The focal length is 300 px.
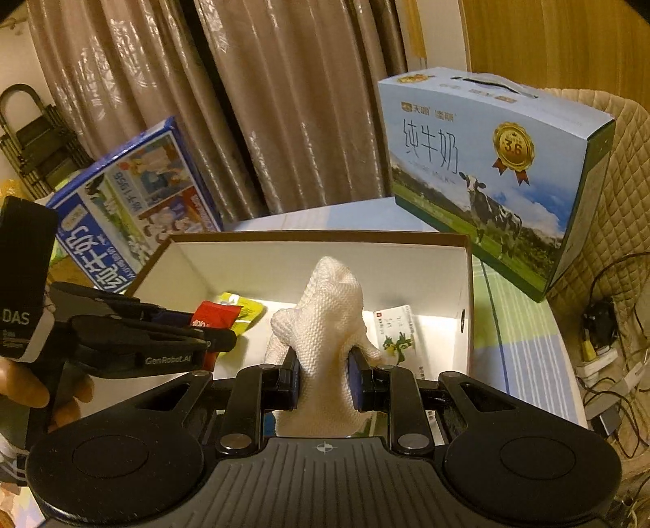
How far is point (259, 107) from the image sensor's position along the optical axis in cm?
117.0

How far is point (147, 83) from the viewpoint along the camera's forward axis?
104.5 cm

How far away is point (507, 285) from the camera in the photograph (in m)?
0.317

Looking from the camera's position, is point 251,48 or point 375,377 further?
point 251,48

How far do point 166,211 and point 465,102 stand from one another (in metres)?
0.452

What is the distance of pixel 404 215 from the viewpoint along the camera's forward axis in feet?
1.467

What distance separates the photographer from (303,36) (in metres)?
0.928

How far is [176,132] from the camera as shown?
37.4cm

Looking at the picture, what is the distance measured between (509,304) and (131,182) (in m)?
0.547

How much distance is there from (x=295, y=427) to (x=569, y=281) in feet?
1.999

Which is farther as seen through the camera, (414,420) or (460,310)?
(460,310)

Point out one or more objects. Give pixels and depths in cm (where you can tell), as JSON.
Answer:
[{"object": "red packet", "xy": [211, 317], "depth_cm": 24.4}, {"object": "bunched white cloth", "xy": [327, 321], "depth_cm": 12.8}, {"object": "power strip", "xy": [601, 353]}]

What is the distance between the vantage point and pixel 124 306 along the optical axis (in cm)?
19.9

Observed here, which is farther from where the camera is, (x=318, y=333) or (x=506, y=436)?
(x=318, y=333)

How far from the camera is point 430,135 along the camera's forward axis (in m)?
0.310

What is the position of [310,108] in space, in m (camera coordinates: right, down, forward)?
(-0.060, -0.746, 1.155)

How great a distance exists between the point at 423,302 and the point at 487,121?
19.4cm

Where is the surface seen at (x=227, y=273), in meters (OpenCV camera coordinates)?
(-0.122, -0.011, 0.369)
